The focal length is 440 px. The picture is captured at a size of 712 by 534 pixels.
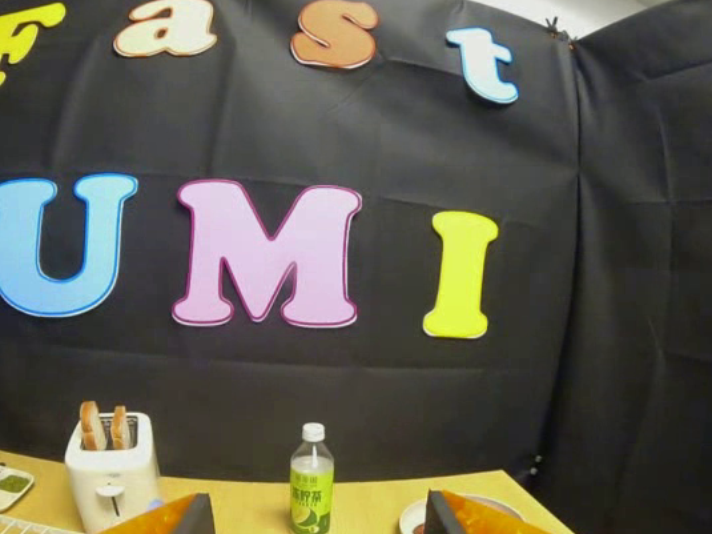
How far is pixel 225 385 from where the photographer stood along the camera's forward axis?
28.69 inches

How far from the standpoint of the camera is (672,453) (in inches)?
25.26

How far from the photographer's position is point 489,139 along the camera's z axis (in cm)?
93.3

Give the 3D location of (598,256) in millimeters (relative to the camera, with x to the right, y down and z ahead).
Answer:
(584, -48, 940)

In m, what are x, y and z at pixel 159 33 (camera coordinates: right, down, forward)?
(-0.403, -0.597, 0.741)

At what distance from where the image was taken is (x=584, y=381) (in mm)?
913

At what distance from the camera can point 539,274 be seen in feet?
3.123

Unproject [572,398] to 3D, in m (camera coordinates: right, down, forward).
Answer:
(0.541, 0.351, 0.931)

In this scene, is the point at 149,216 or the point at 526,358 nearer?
the point at 149,216

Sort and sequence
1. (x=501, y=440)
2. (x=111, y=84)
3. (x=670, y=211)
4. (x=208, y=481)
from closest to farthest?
1. (x=208, y=481)
2. (x=111, y=84)
3. (x=670, y=211)
4. (x=501, y=440)

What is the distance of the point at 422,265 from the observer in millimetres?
859

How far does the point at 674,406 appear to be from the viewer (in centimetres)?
67.8

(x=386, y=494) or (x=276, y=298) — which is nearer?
(x=386, y=494)

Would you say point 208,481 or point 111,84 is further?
point 111,84

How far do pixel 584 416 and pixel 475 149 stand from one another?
751mm

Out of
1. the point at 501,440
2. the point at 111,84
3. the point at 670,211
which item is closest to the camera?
the point at 111,84

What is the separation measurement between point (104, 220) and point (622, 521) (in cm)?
129.9

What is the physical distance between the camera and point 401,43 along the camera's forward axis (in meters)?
0.893

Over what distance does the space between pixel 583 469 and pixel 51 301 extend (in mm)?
1227

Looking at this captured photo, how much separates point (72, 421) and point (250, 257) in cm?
49.8

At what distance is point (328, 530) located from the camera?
49.2cm

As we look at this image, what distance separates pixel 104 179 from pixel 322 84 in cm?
47.7

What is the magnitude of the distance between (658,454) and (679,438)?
67 millimetres
